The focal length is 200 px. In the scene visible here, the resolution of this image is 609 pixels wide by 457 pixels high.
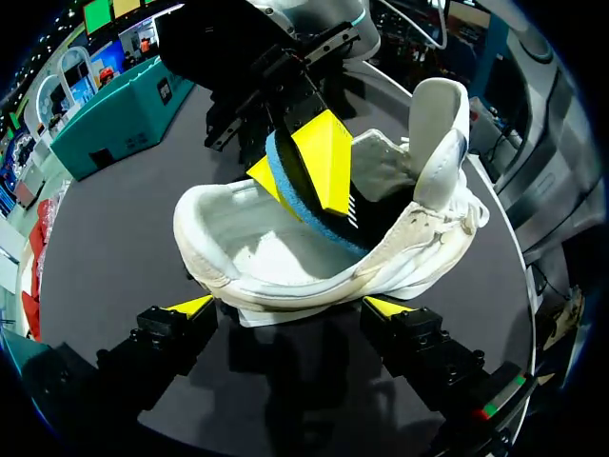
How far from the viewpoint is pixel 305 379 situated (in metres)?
0.136

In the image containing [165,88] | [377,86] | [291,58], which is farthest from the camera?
[377,86]

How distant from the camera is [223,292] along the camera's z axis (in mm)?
90

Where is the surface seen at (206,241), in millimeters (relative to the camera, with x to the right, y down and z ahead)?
(-38, 6, 79)

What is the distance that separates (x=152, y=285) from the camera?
0.172 metres

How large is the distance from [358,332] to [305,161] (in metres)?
0.153

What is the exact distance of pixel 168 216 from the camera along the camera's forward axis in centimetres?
21.3

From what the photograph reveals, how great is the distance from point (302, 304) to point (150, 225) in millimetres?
221

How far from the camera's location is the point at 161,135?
29.1cm

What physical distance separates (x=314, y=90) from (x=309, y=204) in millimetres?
56

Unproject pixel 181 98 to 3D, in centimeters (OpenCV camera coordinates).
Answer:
(-28.0, -31.2, 35.7)

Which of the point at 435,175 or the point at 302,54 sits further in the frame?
the point at 302,54

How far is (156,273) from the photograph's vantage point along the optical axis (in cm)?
17.8

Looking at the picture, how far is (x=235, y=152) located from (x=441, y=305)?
0.324 m

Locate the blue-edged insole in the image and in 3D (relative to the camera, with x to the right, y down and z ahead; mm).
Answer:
[286,190], at (-4, -14, 79)

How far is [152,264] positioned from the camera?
18.3 cm

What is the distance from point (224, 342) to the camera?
0.151 m

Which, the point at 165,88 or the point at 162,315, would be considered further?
the point at 165,88
